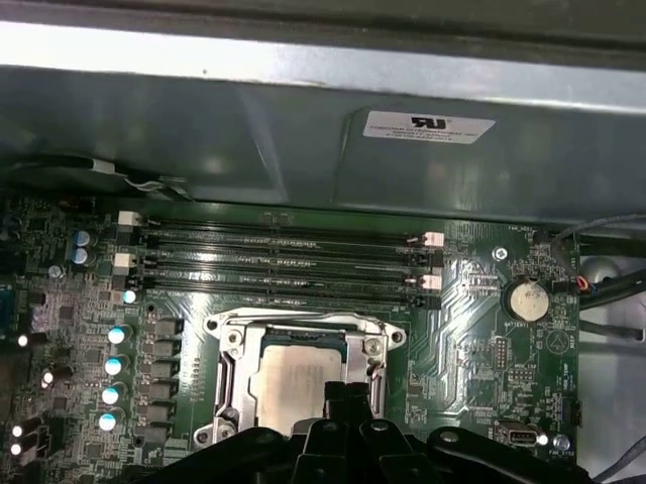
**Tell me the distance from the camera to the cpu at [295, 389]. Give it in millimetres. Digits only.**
194

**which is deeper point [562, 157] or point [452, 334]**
point [452, 334]

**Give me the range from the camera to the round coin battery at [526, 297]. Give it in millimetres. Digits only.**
202

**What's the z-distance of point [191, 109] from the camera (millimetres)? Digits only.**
102

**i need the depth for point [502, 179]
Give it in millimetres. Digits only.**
139

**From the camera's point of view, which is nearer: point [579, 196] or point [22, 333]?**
point [579, 196]

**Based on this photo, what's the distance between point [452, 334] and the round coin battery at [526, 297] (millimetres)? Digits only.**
41

